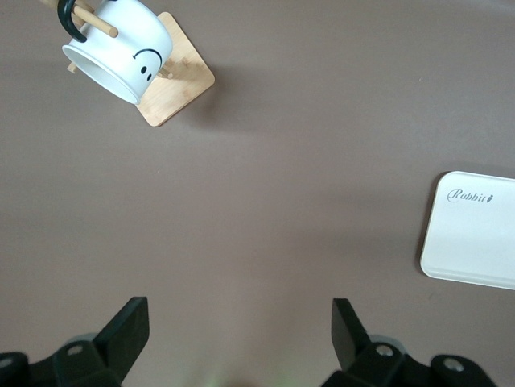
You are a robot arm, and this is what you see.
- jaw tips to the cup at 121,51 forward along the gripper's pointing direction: 185 mm.
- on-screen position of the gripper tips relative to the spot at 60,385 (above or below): Above.
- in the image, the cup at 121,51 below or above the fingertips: Above.
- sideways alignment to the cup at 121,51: Left 138 mm.
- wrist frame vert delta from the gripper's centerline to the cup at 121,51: Up 203 mm.
